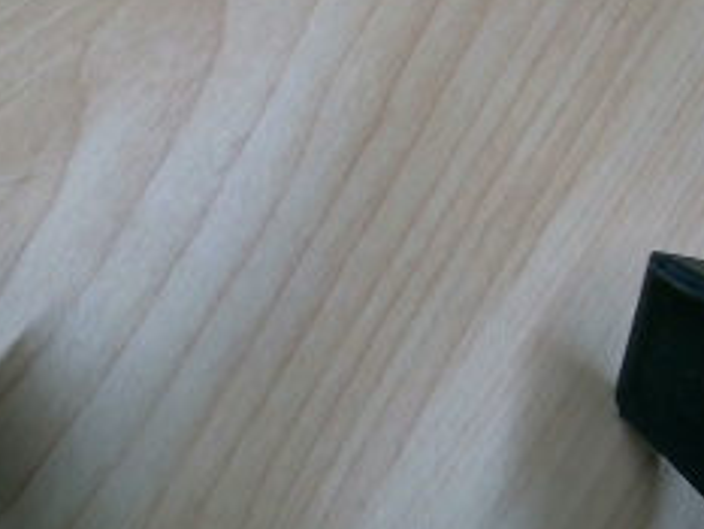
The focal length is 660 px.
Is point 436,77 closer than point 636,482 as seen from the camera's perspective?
No

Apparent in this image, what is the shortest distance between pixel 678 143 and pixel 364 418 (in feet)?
0.245

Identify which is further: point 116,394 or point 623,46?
point 623,46

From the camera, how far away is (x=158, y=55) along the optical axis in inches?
4.62

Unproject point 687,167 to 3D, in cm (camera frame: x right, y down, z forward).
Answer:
(5.6, -1.6, 12.1)

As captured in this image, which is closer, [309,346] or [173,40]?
[309,346]

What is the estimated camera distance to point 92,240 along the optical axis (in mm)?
100

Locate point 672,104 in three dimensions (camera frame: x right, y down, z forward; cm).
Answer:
(5.6, -2.8, 12.7)

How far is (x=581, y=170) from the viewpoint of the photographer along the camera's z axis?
11.9cm

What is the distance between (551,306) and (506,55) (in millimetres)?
49

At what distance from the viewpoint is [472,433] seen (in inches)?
3.79

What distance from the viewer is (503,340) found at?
0.103 m

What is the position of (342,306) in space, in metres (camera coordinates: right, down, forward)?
(-0.002, 0.007, 0.102)

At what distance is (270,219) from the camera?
106 mm

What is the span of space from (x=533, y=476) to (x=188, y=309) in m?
0.055

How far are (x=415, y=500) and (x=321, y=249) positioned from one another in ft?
0.132

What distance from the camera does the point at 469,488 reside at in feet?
0.305

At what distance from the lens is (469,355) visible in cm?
10.1

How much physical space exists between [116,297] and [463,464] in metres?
0.057

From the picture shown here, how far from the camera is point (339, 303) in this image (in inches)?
4.01

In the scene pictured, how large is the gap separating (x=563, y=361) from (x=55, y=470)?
7.6 centimetres
